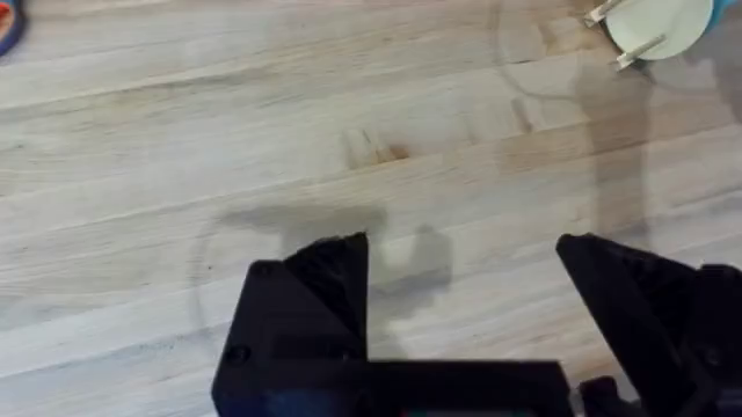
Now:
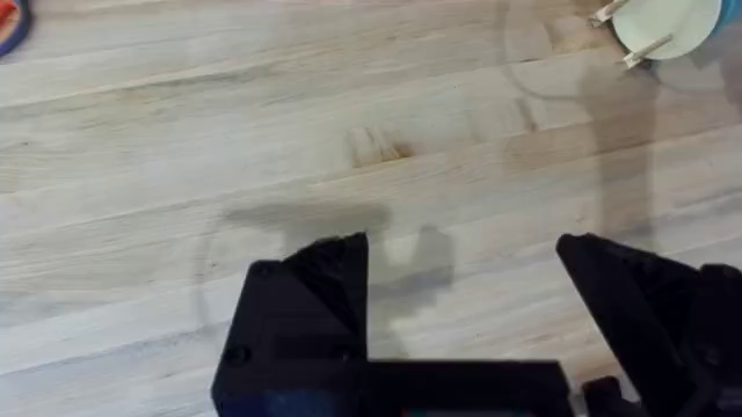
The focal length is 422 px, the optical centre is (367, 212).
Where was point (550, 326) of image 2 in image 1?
[547, 326]
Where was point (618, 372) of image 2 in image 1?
[617, 372]
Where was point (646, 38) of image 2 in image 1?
[639, 39]
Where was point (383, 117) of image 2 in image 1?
[379, 118]
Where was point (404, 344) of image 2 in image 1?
[403, 345]
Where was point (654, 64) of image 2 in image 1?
[647, 64]
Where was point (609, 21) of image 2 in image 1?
[602, 21]
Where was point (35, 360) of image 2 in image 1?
[29, 365]
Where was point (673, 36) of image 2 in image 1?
[665, 36]
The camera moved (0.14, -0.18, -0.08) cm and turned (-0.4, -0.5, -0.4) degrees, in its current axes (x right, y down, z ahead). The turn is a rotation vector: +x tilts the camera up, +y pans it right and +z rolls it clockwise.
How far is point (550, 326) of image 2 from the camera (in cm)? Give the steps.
Match in image 1: (547, 326)
Lens distortion: small
With the camera's turn undone = (547, 326) rotated by (0.4, 0.5, 0.4) degrees = (550, 325)
Parallax in y = 325 - 326 = -1 px, too small to triangulate
Depth ≈ 51.8 cm
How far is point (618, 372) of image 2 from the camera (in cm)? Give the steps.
Match in image 1: (617, 372)
Lens distortion: small
With the camera's turn undone = (617, 372) rotated by (0.4, 0.5, 0.4) degrees = (620, 371)
Parallax in x = 620 - 618 = 2 px, too small to triangulate
Depth ≈ 52.9 cm
